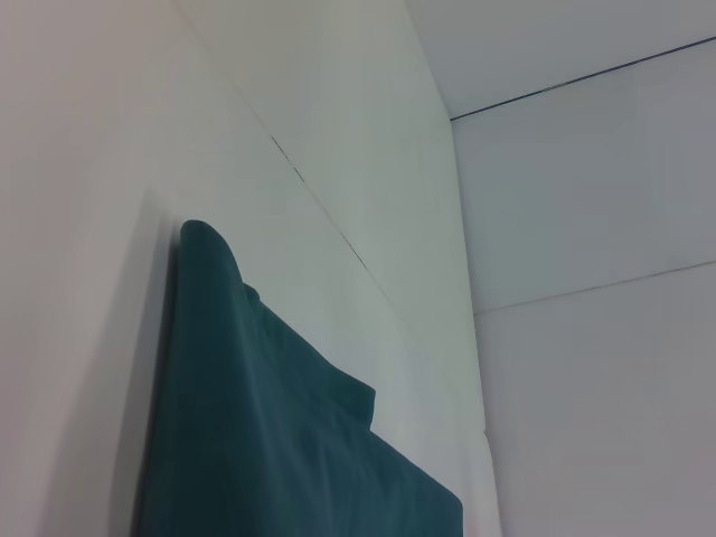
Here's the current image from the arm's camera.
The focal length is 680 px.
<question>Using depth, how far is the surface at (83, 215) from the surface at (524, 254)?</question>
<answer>Approx. 86.7cm</answer>
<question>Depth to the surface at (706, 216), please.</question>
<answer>Approx. 95.0cm</answer>
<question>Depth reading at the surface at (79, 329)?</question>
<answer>Approx. 23.3cm</answer>
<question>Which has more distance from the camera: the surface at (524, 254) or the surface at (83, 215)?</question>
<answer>The surface at (524, 254)</answer>
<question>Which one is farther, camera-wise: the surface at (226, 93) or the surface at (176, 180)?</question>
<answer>The surface at (226, 93)</answer>
